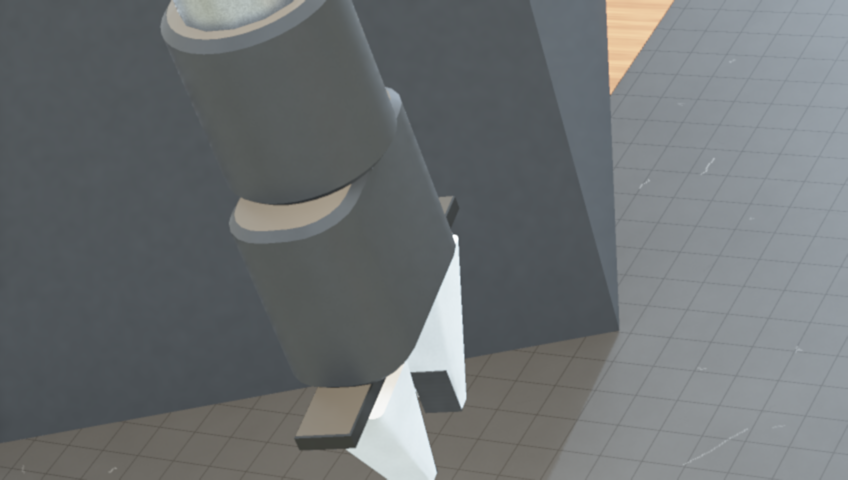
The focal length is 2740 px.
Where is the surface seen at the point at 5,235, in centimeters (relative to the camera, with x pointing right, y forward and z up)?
(-17.3, 113.4, 0.2)

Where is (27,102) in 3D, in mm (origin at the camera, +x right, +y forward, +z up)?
(-158, 1095, 55)

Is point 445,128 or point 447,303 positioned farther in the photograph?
point 445,128

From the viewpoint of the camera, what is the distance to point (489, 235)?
112.6 centimetres

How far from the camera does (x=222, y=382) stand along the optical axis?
1.176 meters

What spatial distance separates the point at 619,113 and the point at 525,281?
17.3 cm

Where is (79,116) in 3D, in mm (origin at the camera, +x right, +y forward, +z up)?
(-138, 1098, 49)

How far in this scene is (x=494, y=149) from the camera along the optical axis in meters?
1.101

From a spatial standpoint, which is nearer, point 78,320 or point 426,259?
point 426,259

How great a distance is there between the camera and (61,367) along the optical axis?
3.852 feet

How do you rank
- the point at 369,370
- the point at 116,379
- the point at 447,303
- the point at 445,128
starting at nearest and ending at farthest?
the point at 369,370, the point at 447,303, the point at 445,128, the point at 116,379

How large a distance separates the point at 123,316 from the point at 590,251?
19.9cm

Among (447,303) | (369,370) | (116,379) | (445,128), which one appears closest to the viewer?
(369,370)

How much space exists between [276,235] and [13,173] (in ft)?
1.119

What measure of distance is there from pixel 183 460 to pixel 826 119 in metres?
0.330

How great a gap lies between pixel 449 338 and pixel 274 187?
109 millimetres

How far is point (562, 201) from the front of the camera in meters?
1.115

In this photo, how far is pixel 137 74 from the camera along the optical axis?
1085mm

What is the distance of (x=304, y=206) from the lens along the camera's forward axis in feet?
2.638

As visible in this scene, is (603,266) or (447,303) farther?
(603,266)

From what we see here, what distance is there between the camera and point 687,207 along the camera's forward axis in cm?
121.2

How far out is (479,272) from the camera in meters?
1.137

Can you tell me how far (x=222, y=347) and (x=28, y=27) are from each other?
17.2 centimetres
